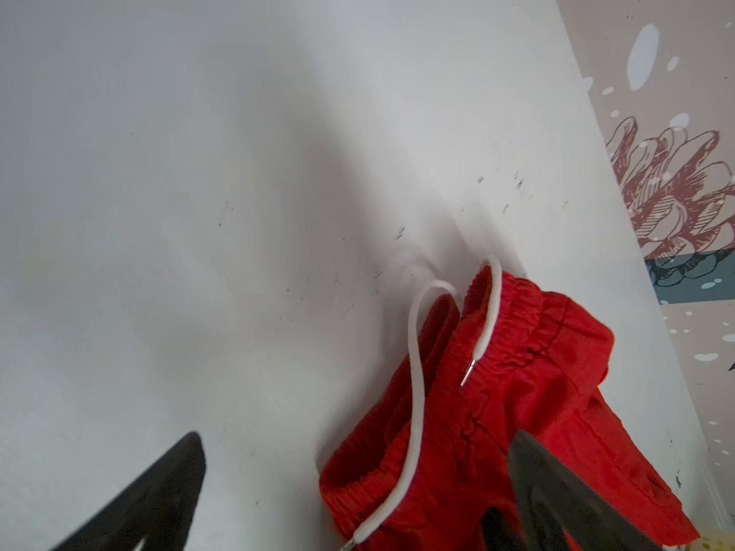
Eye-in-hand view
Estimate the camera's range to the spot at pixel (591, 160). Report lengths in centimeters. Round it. Roughly 40 cm.
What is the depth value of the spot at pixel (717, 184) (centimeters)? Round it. Roughly 42 cm.
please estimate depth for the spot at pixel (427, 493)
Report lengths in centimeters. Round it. Roughly 16 cm.
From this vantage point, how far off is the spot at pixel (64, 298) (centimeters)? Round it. Roughly 12 cm.
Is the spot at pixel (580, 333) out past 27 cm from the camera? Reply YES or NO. NO.
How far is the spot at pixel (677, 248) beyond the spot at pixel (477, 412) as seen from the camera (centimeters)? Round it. Roughly 30 cm.
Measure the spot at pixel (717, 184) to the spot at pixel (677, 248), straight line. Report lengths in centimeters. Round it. Roughly 10 cm.
